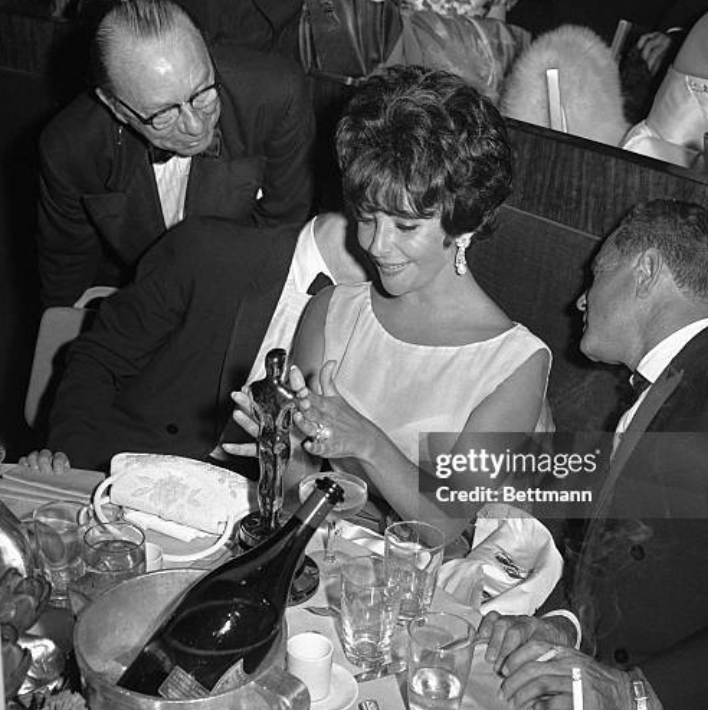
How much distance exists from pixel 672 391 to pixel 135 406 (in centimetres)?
120

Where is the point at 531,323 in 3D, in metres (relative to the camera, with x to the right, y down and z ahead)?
(0.43, -0.08, 2.71)

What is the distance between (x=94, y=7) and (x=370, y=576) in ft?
9.46

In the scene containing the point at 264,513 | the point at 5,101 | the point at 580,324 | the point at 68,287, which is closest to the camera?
the point at 264,513

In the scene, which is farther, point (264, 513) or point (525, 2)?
point (525, 2)

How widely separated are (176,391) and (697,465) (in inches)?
46.7

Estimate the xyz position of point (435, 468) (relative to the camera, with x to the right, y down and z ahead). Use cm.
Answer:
(16, 22, 218)

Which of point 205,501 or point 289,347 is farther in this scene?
point 289,347

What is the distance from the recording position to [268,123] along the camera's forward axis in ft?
9.86

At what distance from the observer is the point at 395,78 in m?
2.14

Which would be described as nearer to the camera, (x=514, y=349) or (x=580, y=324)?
(x=514, y=349)

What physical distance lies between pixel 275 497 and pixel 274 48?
256cm

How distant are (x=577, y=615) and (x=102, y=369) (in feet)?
3.90

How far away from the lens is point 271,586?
4.37ft

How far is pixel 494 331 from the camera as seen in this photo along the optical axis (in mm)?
2251

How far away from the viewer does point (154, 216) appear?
3.09 m

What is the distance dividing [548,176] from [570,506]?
811 millimetres

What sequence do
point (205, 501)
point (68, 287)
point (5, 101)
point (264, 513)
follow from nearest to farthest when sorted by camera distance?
point (264, 513) < point (205, 501) < point (68, 287) < point (5, 101)

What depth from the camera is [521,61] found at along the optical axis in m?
3.07

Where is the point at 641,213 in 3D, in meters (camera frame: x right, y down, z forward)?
(0.56, -0.27, 2.16)

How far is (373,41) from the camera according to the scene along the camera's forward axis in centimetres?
334

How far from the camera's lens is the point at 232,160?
3.02 meters

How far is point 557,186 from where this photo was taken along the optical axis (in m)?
2.62
